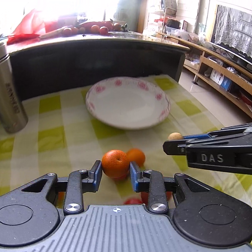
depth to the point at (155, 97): 34 centimetres
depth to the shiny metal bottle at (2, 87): 17 centimetres
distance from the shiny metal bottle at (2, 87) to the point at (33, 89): 14 centimetres
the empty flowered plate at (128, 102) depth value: 33 centimetres
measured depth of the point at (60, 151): 23 centimetres
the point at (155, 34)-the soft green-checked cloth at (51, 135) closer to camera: the soft green-checked cloth at (51, 135)
